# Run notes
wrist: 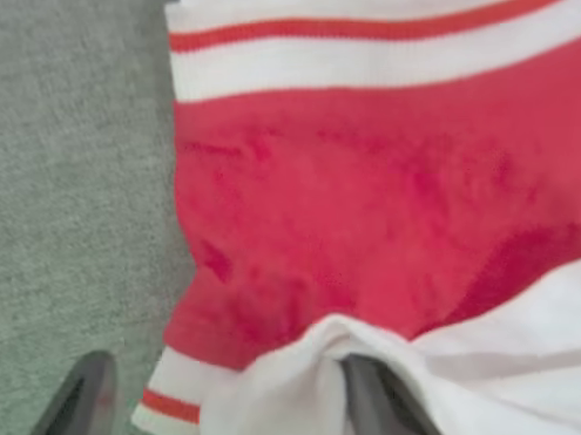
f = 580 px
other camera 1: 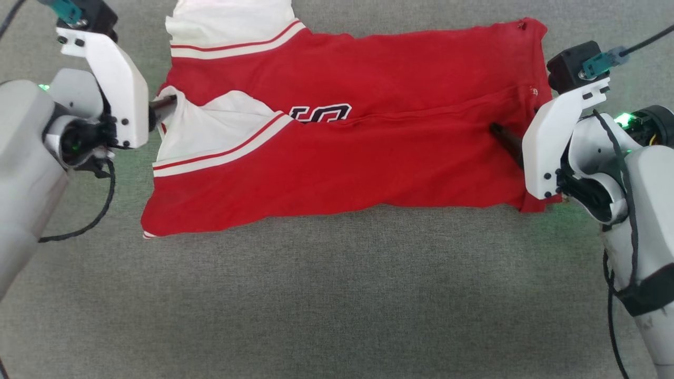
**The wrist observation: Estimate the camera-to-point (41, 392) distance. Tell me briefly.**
About 14.7 cm from the camera.

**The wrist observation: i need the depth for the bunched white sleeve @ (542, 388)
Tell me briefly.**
About 15.0 cm.

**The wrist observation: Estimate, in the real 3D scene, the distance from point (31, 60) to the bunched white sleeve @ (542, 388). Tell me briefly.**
About 16.9 cm.

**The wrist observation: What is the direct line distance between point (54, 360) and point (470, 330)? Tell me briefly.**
About 11.2 cm apart.

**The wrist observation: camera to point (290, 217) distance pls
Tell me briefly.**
It's roughly 14.9 cm from the lens.

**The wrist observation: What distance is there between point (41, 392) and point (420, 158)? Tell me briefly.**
About 12.2 cm, straight-line.

